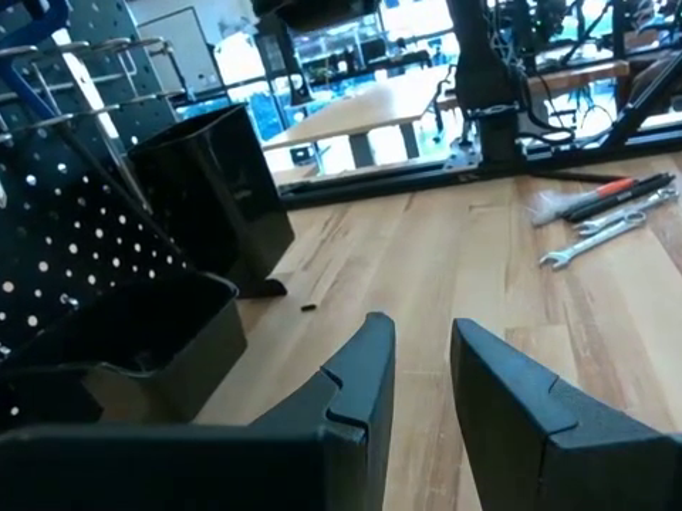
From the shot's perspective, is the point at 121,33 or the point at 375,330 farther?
the point at 121,33

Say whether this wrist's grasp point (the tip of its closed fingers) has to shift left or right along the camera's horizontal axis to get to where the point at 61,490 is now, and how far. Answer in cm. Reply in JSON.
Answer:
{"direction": "left", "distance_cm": 4.1}

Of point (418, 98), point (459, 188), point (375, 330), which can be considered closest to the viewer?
point (375, 330)

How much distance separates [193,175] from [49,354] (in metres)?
0.151

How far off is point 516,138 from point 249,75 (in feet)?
13.334

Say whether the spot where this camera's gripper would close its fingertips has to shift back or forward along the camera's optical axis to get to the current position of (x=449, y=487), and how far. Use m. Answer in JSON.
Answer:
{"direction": "forward", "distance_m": 0.130}

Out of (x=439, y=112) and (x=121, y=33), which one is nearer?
(x=121, y=33)

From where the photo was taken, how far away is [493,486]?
0.239ft

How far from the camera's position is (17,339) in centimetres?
30.1

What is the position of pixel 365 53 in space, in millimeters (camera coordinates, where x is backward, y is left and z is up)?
(-3859, -214, 1698)

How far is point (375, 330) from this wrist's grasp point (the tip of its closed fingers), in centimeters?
1.9

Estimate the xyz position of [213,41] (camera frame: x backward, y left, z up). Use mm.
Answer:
(-4358, 1163, 1973)

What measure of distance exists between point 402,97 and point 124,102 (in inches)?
82.56

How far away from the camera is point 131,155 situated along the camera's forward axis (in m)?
0.348

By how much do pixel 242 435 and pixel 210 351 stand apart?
0.830 feet

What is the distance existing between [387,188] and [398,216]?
96 mm

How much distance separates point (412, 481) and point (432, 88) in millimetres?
2306

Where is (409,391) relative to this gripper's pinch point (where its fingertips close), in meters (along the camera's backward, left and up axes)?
(-0.203, -0.027, -0.073)

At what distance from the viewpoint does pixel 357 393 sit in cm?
6.7

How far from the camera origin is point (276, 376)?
37.1 cm

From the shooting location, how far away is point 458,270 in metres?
0.436

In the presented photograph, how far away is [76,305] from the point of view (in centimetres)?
33.6

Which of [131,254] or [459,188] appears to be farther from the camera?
[459,188]

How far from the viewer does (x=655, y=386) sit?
0.251 meters

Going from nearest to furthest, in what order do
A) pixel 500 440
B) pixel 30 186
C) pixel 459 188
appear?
1. pixel 500 440
2. pixel 30 186
3. pixel 459 188

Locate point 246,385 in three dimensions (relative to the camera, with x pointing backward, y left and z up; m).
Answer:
(-0.371, 0.074, -0.103)

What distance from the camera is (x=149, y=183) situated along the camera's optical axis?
36.0 centimetres
